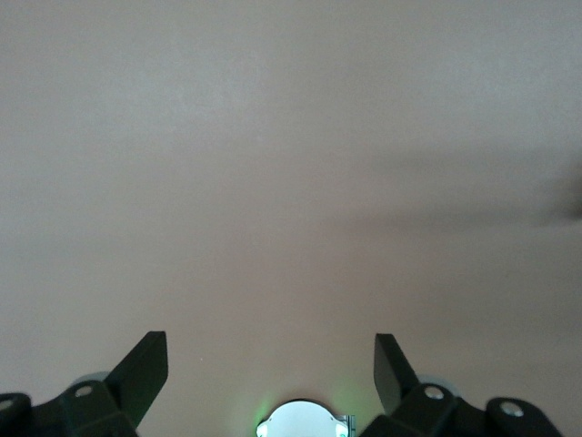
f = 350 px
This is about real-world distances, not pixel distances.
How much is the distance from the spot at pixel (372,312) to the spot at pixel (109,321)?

50 centimetres

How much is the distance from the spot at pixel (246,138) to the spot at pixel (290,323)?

34 centimetres

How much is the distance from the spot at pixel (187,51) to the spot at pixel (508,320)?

72 centimetres

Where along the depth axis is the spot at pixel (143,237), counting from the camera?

63 centimetres

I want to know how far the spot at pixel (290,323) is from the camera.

66 centimetres

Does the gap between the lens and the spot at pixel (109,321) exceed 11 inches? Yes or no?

yes

